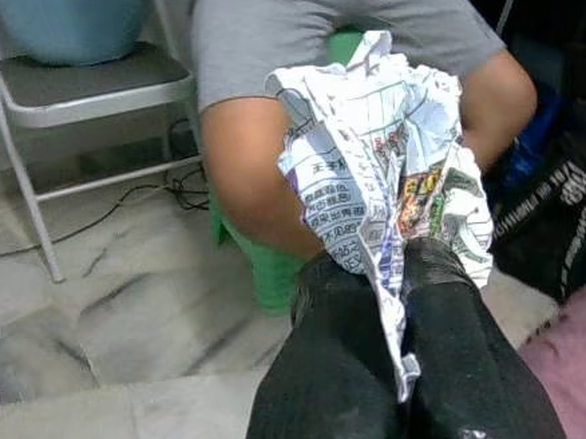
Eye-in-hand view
how far away is the point at (16, 99) from the point at (217, 340)
Measure in cm. Return JSON.
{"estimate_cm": 59.6}
how far the point at (10, 260) from the point at (367, 268)
Measure in cm. Return JSON.
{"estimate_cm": 134.6}
Give me the range from the camera to the point at (163, 293). Measure in cm. Return JSON.
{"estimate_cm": 118.1}
What's the extra depth of the point at (16, 99) beyond the point at (367, 268)? Measure in cm. Return JSON.
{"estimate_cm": 98.9}
Which is closer to where the photo was taken from, the point at (10, 260) or the point at (391, 371)? Return JSON.
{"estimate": "point at (391, 371)"}
is the camera less than 170 cm away from the point at (217, 340)
Return JSON.
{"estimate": true}
The point at (63, 340) — depth? Measure in cm. Return JSON.
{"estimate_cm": 108.1}
Can you measure the point at (391, 371) to the point at (163, 293)? Measure in cm. Return JSON.
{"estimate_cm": 116.6}
